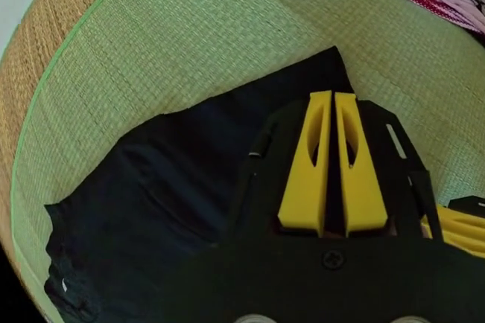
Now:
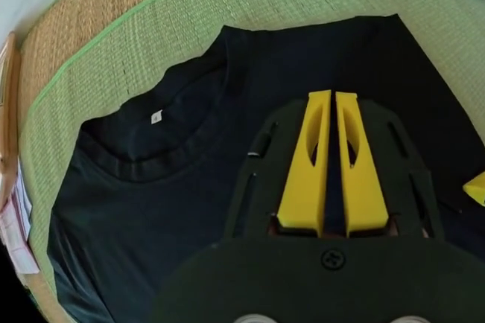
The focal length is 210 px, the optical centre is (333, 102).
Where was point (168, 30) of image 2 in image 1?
out of view
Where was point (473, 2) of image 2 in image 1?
out of view
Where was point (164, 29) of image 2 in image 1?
out of view
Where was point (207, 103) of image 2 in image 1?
out of view
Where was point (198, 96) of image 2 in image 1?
out of view
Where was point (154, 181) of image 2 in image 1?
out of view
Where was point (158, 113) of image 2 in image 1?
out of view
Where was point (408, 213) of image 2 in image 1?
on the gripper
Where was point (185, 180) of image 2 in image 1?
out of view
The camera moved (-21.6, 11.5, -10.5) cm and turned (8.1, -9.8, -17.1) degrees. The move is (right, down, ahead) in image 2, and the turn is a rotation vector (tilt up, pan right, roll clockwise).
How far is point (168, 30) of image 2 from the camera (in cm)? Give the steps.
Match in image 1: out of view, so can't triangulate
Estimated depth ≈ 21.1 cm
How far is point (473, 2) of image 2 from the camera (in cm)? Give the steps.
Match in image 1: out of view, so can't triangulate
Estimated depth ≈ 36.9 cm
